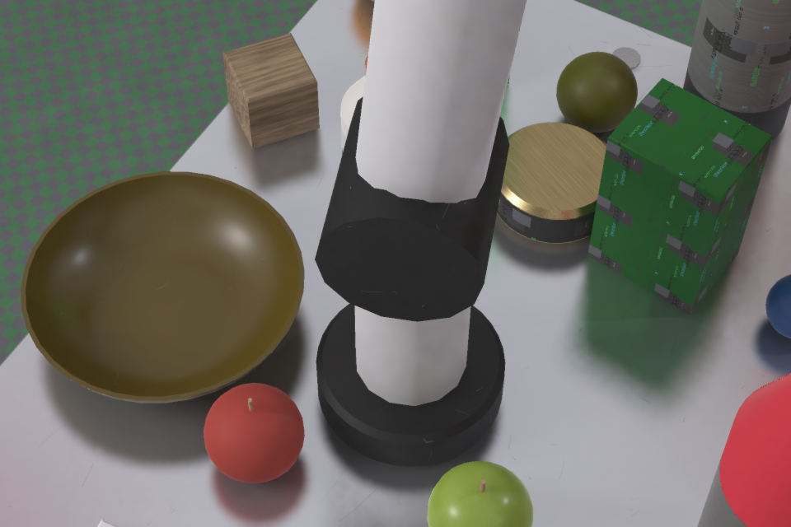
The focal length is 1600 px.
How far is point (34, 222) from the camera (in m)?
2.23
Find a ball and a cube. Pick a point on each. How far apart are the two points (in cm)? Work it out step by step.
Ball: at (596, 91), depth ≈ 109.4 cm
Cube: at (272, 90), depth ≈ 109.1 cm
Offset across the image ≈ 22.2 cm
Depth offset = 109.4 − 109.1 = 0.3 cm
Straight-line distance = √(offset across the image² + depth offset²) = √(22.2² + 0.3²) = 22.2 cm
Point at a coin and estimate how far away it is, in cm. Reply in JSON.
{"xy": [628, 56], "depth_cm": 117.9}
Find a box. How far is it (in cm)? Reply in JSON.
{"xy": [676, 193], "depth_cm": 96.9}
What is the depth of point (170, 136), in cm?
233.1
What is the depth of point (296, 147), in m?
1.13
